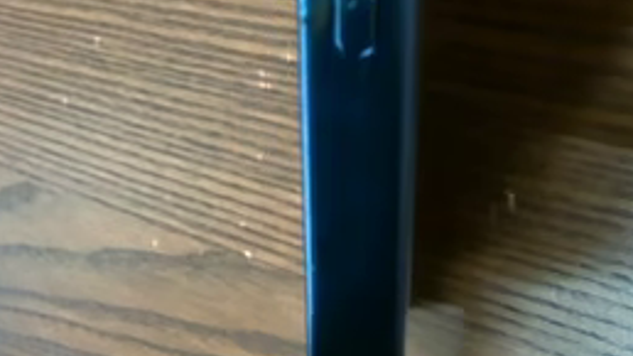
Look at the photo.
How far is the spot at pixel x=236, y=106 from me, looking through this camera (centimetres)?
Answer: The depth is 16.2 cm.
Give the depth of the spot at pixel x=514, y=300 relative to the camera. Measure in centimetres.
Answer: It's about 13.6 cm away.
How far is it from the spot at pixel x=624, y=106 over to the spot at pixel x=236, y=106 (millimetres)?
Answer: Somewhere around 80 mm.
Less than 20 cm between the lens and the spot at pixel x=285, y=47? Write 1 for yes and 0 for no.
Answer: 1
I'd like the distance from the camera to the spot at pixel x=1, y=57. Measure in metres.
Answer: That's 0.215 m.
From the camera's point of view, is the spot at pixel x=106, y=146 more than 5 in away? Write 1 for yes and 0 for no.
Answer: 1
